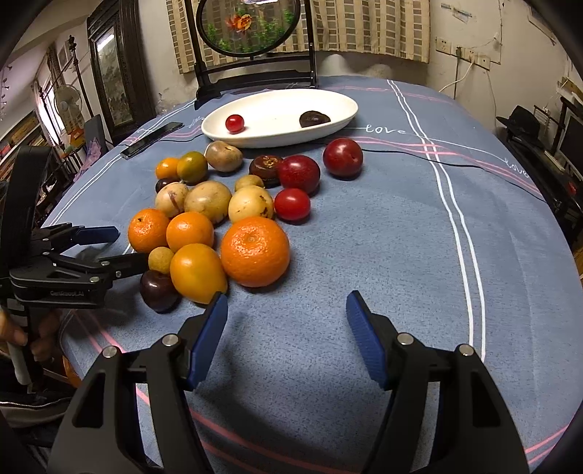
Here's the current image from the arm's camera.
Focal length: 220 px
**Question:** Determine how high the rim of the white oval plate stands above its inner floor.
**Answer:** 2.8 cm

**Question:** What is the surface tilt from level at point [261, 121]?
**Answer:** 3 deg

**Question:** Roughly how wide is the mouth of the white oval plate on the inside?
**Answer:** 24.2 cm

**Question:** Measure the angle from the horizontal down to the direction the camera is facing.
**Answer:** 49 deg

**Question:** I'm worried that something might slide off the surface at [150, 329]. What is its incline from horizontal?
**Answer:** 0 deg

